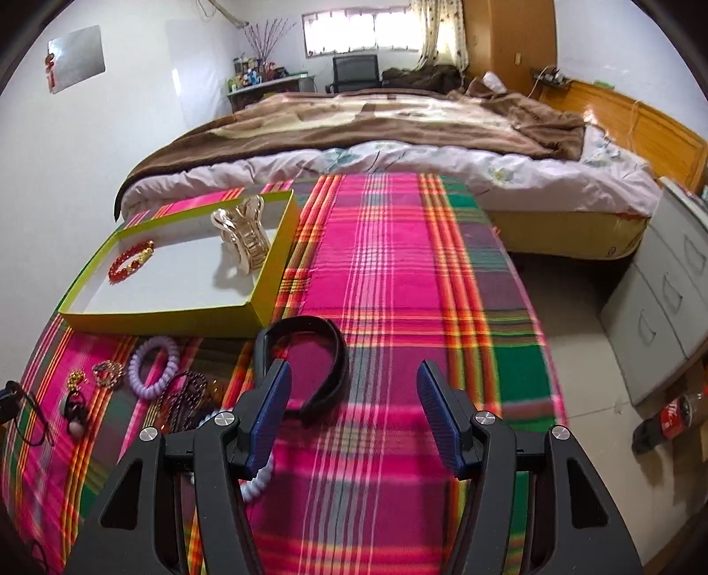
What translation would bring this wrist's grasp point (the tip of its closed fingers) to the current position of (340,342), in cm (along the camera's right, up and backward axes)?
(-0.8, 1.1, -2.0)

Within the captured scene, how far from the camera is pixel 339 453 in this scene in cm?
11.9

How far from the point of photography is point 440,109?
100.5cm

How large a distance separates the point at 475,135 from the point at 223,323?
86.4cm

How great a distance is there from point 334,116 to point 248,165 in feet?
1.588

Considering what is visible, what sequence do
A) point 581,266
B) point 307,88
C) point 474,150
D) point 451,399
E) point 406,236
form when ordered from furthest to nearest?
point 307,88
point 581,266
point 474,150
point 406,236
point 451,399

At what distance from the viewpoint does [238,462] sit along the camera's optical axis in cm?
6.1

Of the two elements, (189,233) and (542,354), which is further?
(189,233)

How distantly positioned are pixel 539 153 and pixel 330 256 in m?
0.752

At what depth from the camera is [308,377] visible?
0.151m

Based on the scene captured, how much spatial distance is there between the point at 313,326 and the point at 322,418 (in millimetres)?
57

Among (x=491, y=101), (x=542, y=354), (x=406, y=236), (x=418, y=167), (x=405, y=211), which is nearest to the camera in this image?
(x=542, y=354)

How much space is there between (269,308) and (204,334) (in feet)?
0.169

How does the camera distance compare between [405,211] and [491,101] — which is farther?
[491,101]

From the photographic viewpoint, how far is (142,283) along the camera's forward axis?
8.92 inches

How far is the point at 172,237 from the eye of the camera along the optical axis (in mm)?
275

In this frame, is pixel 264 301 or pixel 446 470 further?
pixel 264 301

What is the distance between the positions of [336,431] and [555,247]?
757 millimetres

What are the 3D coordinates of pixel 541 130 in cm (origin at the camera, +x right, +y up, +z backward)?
(72.9, 64.2, -70.7)

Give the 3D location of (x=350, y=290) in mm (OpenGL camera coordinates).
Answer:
(-1, 5, -195)

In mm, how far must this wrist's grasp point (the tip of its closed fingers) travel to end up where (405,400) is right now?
34

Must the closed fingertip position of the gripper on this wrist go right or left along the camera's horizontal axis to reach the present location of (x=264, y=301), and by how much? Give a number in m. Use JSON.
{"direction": "left", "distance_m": 0.057}

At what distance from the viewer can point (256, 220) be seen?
199mm

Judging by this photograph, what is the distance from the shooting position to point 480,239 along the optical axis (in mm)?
223

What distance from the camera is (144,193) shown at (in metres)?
0.599

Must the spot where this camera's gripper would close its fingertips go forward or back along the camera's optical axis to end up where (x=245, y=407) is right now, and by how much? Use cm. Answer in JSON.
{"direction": "back", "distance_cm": 4.8}

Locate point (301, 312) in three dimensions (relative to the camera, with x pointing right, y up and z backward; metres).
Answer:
(-0.034, -0.011, -0.184)
